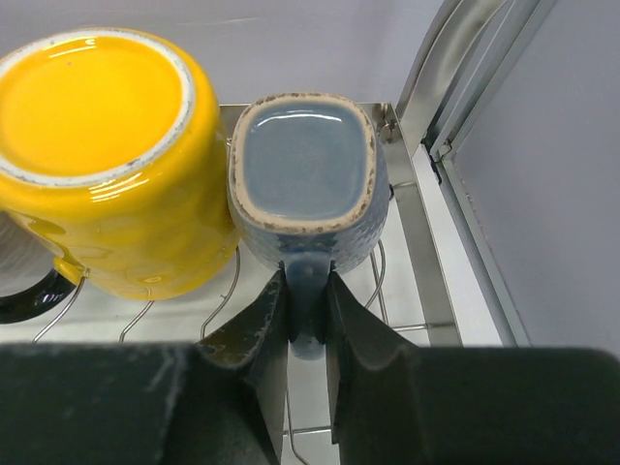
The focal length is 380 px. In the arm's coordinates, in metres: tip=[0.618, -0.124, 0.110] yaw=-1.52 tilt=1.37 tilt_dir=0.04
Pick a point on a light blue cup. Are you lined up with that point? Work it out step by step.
Light blue cup: pixel (308, 188)
Going straight down, the gripper lands at: (307, 279)
Offset right in the picture ≈ -0.003 m
Offset up in the picture ≈ 0.003 m
Picture right, in the arm's axes = (cos(yaw), sin(yaw)) = (cos(-1.52), sin(-1.52)) = (0.051, -0.999)
Picture up, in the arm's axes = (-sin(yaw), cos(yaw)) = (0.999, 0.051)
Move = offset right · picture right + offset up · picture up = -0.003 · (0.051, -0.999) + 0.003 · (0.999, 0.051) = (0.003, 0.003) m
Target = tip + move = (0.618, -0.124) + (0.003, 0.003) = (0.621, -0.121) m
Distance to move = √(0.003² + 0.003²) = 0.004 m
Lined up (within 0.02 m)? 0.004 < 0.02, so yes
